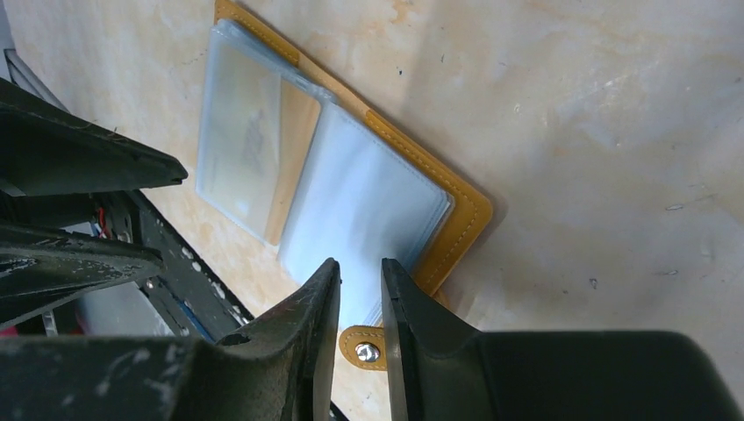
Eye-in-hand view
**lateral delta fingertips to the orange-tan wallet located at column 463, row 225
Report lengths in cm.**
3.4 cm to the right

